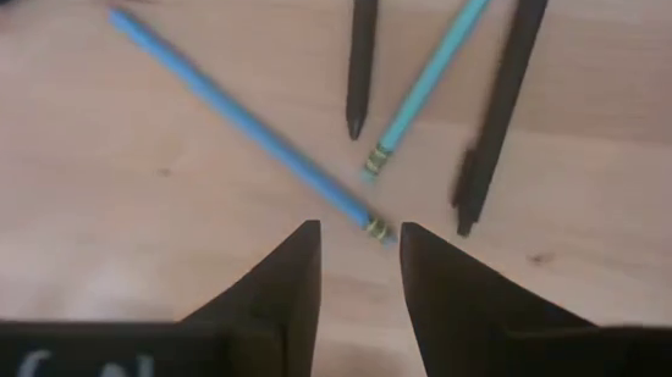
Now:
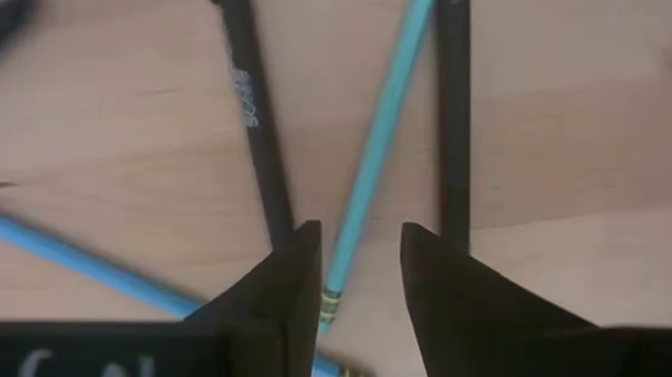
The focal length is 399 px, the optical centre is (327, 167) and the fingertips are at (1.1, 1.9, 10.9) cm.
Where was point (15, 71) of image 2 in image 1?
out of view
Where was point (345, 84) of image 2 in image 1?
out of view
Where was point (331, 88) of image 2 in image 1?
out of view
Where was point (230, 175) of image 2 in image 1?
[331, 34]
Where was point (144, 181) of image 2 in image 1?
[261, 24]
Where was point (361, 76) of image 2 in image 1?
out of view
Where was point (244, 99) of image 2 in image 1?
out of view
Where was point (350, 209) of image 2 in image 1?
[415, 88]
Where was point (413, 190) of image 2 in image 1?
[473, 81]
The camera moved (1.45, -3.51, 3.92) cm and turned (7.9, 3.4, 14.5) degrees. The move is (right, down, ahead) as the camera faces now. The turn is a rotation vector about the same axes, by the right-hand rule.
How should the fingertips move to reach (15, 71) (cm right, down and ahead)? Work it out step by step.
In image 1: out of view, so can't triangulate
Estimated depth ~ 13.9 cm
Right of the camera = (x - centre x) * depth / focal length = (15 - 327) * 13.9 / 399 = -10.9 cm
Down from the camera = (y - centre y) * depth / focal length = (71 - 167) * 13.9 / 399 = -3.3 cm
Offset = (right, down, depth) - fingertips = (-10.9, -3.3, 13.9) - (1.1, 1.9, 10.9) = (-12.0, -5.2, 3.0) cm
Between the fingers? no
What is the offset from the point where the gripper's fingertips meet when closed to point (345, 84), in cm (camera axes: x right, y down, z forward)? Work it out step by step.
In image 1: out of view, so can't triangulate
Estimated depth ~ 13.5 cm
Right of the camera = (x - centre x) * depth / focal length = (345 - 327) * 13.5 / 399 = 0.6 cm
Down from the camera = (y - centre y) * depth / focal length = (84 - 167) * 13.5 / 399 = -2.8 cm
Offset = (right, down, depth) - fingertips = (0.6, -2.8, 13.5) - (1.1, 1.9, 10.9) = (-0.5, -4.7, 2.6) cm
Between the fingers? no
